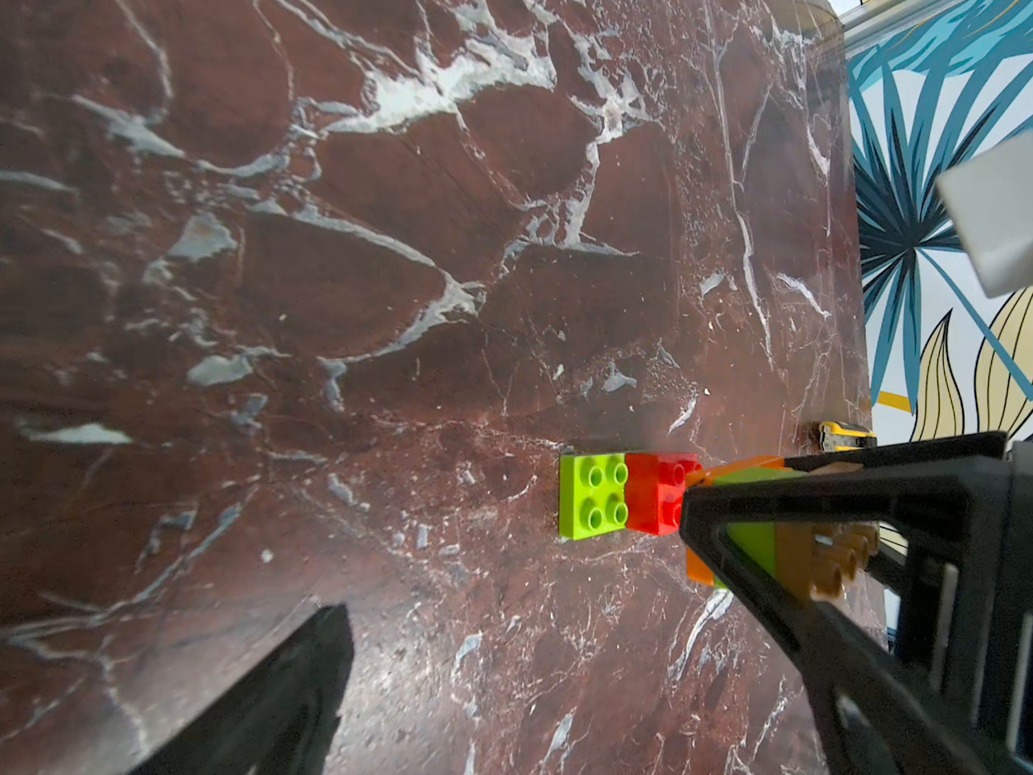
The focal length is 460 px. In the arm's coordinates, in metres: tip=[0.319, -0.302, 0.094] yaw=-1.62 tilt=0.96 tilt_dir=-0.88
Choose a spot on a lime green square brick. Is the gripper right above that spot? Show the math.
Lime green square brick: pixel (595, 509)
Where the gripper would land: (398, 551)
Offset right in the picture ≈ 0.077 m
Offset up in the picture ≈ 0.004 m
Picture right, in the arm's axes = (cos(yaw), sin(yaw)) = (cos(-1.62), sin(-1.62)) = (-0.049, -0.999)
Picture up, in the arm's axes = (-sin(yaw), cos(yaw)) = (0.999, -0.049)
Move = offset right · picture right + offset up · picture up = 0.077 · (-0.049, -0.999) + 0.004 · (0.999, -0.049) = (0.000, -0.077) m
Goal = tip + move = (0.319, -0.302) + (0.000, -0.077) = (0.319, -0.379) m
Length of the move = √(0.000² + (-0.077)²) = 0.077 m
Lined up (within 0.02 m)? 0.077 ≥ 0.02, so no
